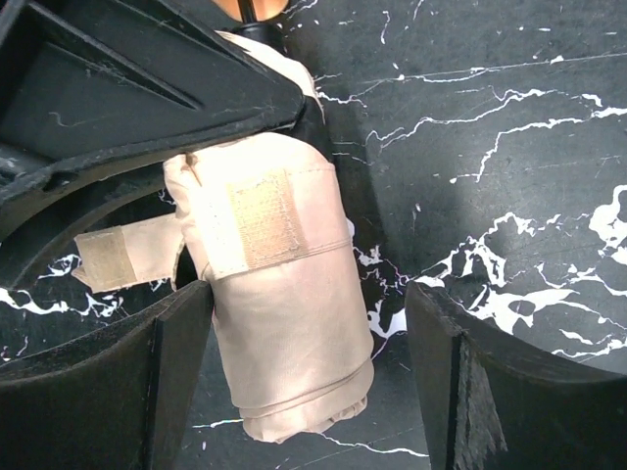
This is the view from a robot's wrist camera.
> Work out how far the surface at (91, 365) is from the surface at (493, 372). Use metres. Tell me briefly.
The 3D distance between the surface at (91, 365) and the surface at (493, 372) comes to 0.071 meters.
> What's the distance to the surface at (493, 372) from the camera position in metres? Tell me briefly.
In this image, the depth of the surface at (493, 372) is roughly 0.071 meters.
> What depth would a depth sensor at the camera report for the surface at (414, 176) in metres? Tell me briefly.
In this image, the depth of the surface at (414, 176) is roughly 0.175 meters.
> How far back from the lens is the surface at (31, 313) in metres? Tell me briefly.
From where the picture was taken, the surface at (31, 313) is about 0.236 meters away.
